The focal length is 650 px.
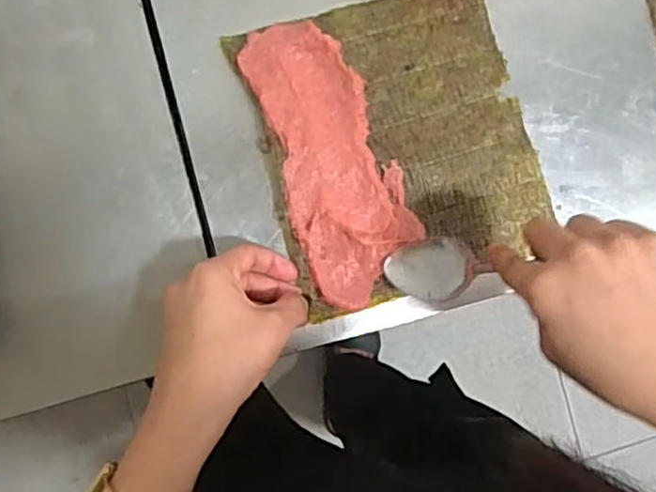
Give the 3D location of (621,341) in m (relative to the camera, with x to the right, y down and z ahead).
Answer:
(0.133, 0.043, 0.286)

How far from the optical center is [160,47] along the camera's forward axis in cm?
43.6

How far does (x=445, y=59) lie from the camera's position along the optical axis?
1.476 ft

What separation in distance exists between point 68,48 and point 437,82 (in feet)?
0.80

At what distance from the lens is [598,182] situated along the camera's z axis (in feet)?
1.49

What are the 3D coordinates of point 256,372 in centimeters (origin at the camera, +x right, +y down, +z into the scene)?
(-3.6, 6.6, 35.0)

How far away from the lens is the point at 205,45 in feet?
1.43

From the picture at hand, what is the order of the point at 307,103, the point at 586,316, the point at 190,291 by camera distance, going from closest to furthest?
the point at 586,316, the point at 190,291, the point at 307,103

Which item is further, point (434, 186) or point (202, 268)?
point (434, 186)

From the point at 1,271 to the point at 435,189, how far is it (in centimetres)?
29.6

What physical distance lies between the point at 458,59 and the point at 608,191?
143 mm

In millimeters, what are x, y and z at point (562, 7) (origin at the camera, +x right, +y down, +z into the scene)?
(172, -174, 460)

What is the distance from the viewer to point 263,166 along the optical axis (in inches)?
17.21

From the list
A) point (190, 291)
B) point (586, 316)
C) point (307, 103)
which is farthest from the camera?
point (307, 103)

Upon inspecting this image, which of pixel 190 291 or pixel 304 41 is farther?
pixel 304 41

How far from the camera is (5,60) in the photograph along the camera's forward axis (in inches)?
17.16

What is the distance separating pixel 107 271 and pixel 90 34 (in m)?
0.16

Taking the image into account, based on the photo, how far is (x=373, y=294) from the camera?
429 mm

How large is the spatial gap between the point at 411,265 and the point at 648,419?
0.577 ft

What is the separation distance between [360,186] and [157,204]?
5.28 inches

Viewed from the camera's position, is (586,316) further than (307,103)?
No

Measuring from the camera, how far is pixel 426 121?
0.45 m

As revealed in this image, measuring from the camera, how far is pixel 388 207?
0.43 metres
